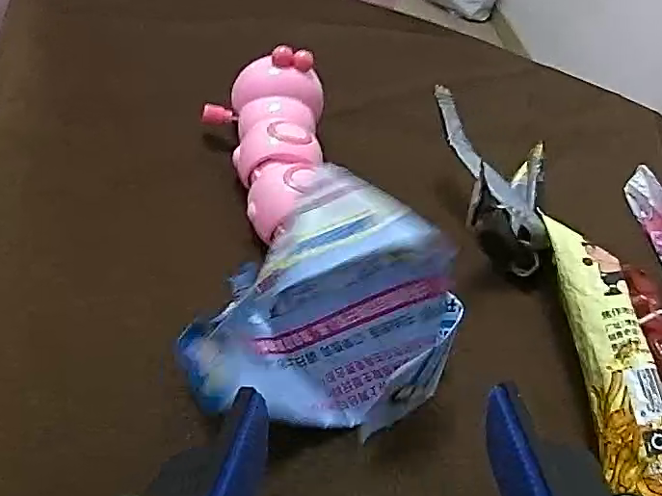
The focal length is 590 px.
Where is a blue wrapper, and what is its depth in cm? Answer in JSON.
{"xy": [343, 326], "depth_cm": 14.6}
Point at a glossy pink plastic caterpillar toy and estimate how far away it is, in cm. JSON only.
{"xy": [279, 99], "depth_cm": 22.3}
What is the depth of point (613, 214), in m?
0.34
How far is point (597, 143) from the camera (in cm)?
40.2
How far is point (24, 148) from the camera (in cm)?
18.8
